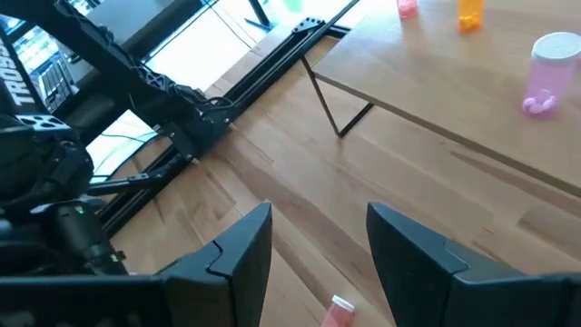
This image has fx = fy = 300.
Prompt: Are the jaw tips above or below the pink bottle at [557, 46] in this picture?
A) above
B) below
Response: B

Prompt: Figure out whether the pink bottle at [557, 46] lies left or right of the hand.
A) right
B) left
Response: A

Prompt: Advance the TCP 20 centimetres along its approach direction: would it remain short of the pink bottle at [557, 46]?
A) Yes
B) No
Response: B

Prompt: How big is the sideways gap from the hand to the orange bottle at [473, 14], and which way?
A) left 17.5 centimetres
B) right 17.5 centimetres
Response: B

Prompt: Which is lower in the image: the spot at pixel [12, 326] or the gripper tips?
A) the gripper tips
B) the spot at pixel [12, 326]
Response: B

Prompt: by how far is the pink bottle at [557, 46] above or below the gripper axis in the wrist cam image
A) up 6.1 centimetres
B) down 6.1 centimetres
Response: A

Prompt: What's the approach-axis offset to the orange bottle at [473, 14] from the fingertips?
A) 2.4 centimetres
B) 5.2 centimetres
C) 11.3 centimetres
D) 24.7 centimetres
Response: D

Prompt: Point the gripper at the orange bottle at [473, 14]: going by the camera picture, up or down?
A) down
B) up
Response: B

